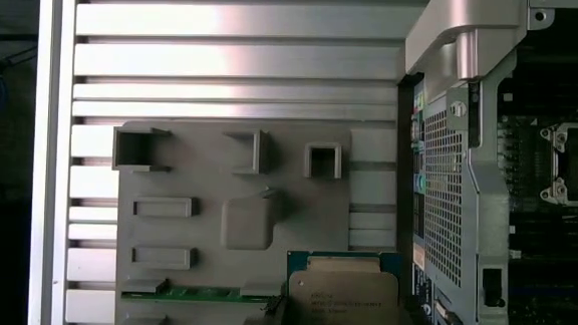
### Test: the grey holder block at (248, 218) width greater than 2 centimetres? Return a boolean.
True

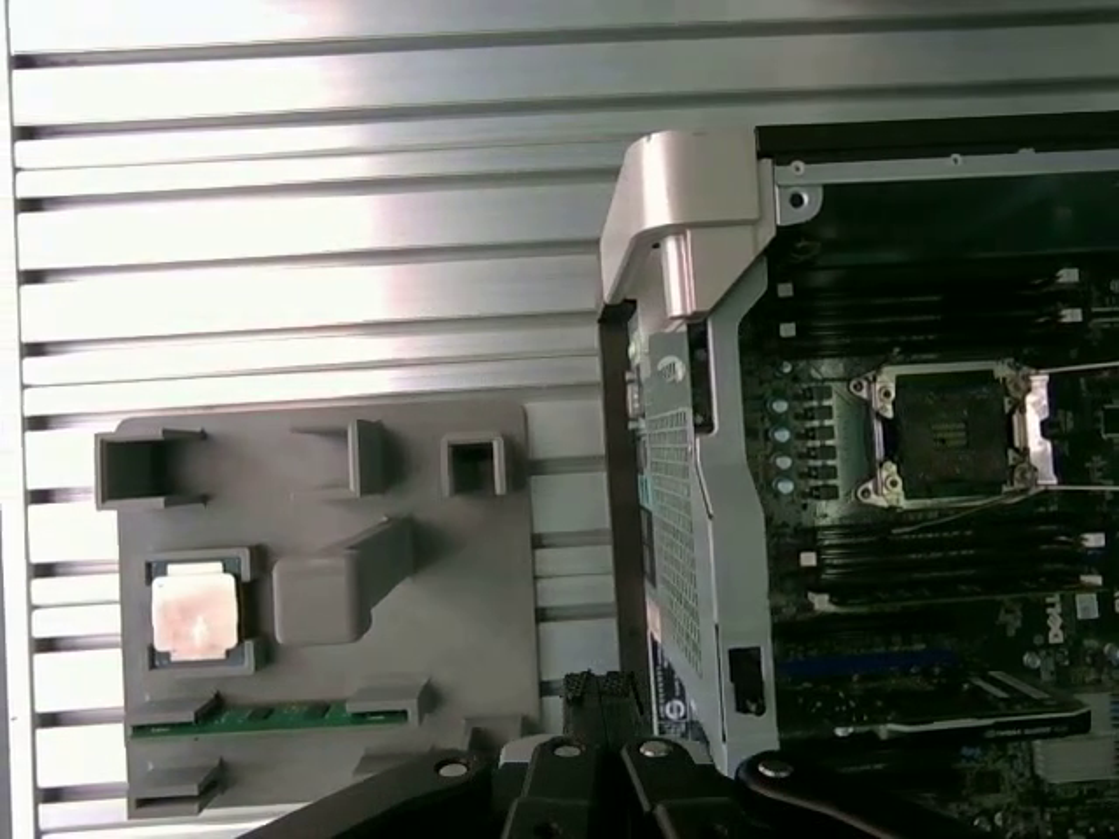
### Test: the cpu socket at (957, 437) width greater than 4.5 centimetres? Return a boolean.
True

